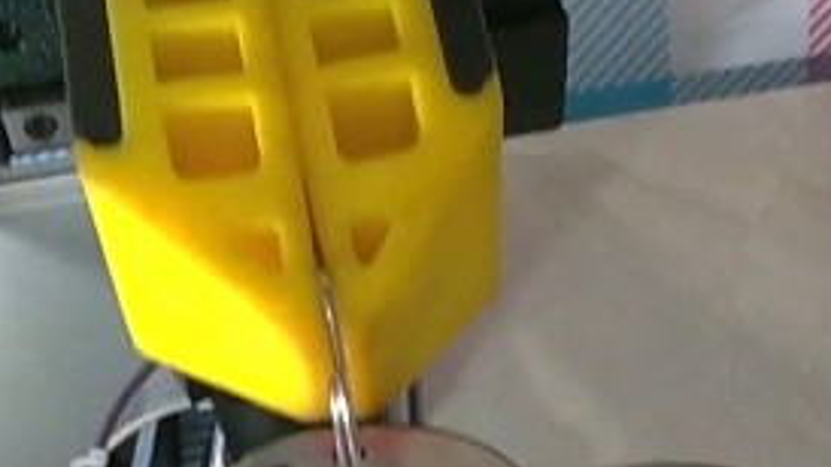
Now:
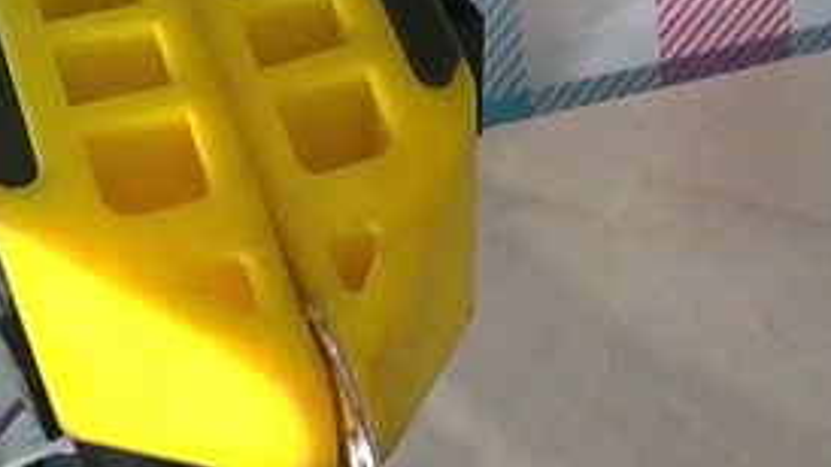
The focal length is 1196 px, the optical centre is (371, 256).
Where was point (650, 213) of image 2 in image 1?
[787, 217]
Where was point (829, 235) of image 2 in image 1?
out of view
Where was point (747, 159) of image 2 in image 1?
out of view
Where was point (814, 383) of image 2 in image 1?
out of view
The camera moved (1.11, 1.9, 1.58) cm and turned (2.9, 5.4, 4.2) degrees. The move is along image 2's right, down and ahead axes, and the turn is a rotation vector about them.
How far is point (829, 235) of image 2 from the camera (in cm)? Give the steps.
Match in image 1: out of view, so can't triangulate
Estimated depth ≈ 56.6 cm
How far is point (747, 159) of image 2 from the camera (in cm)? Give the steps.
Match in image 1: out of view, so can't triangulate
Estimated depth ≈ 63.6 cm
